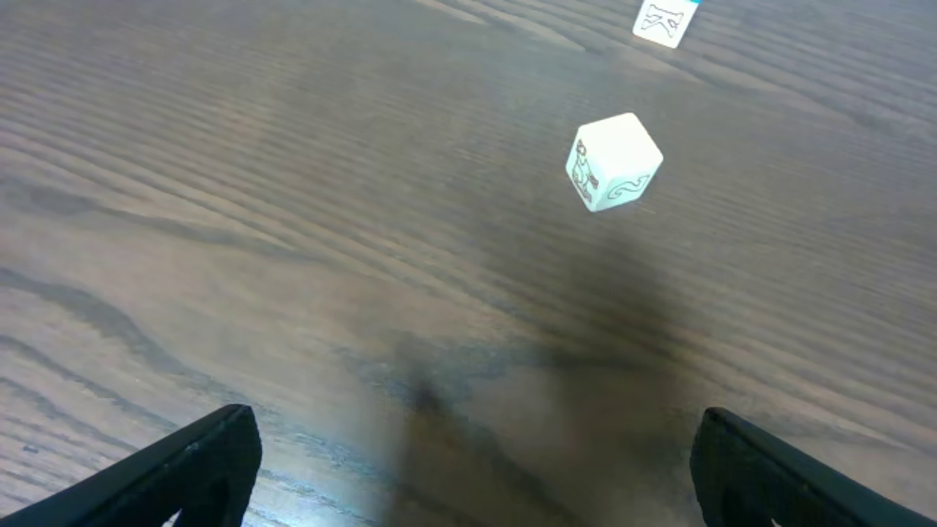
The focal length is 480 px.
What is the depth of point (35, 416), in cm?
17.7
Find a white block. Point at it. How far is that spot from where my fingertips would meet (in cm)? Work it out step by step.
Where the fingertips would meet: at (467, 432), depth ≈ 9.5 cm
White block: at (617, 158), depth ≈ 20.8 cm
Ahead = object depth − fingertip depth = 20.8 − 9.5 = 11.3 cm
Right of the fingertips ≈ 6.4 cm
Down from the fingertips ≈ -8.0 cm
Distance = √(ahead² + right² + down²) = √(11.3² + 6.4² + (-8.0)²) = 15.3 cm
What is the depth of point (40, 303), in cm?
19.6
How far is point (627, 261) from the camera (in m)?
0.220
